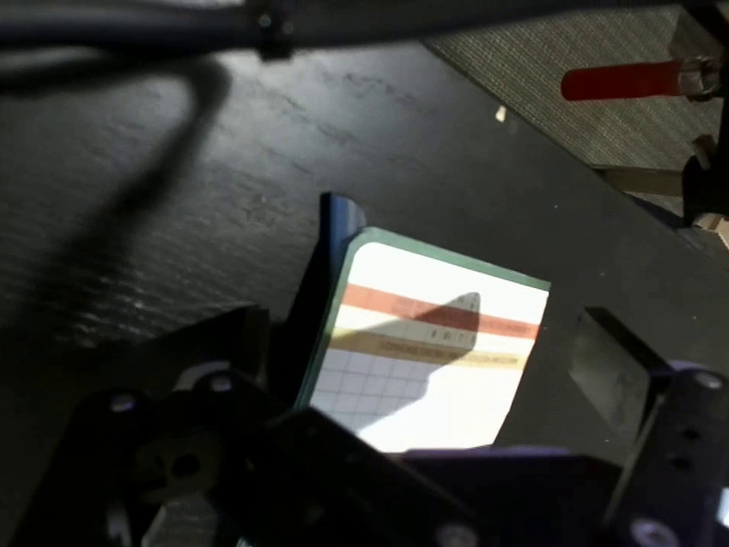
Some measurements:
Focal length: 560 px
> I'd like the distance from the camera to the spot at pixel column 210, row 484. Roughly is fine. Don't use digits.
one hundred fourteen millimetres
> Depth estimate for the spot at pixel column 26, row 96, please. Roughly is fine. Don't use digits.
one hundred twelve millimetres
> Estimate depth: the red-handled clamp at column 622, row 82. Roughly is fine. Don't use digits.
three hundred sixty-seven millimetres
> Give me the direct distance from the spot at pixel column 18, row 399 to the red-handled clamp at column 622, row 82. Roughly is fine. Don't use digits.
three hundred seventy-five millimetres
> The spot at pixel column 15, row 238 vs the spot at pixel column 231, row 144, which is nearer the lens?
the spot at pixel column 15, row 238
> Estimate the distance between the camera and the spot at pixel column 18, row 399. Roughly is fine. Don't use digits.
one hundred twenty-eight millimetres
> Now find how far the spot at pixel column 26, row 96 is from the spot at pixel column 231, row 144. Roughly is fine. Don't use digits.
forty-six millimetres
